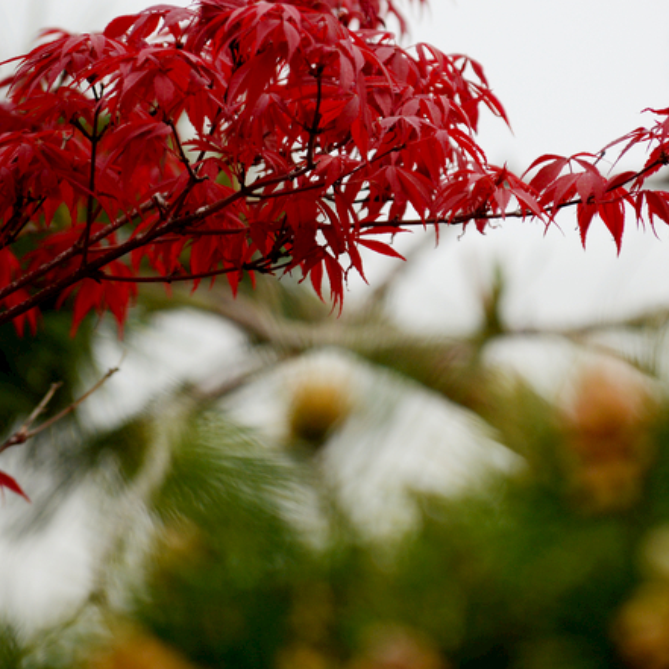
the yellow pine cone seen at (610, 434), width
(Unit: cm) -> approximately 3.0 cm
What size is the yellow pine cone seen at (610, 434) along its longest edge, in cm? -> approximately 5.0 cm
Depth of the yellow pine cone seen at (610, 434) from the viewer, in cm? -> approximately 41.3 cm
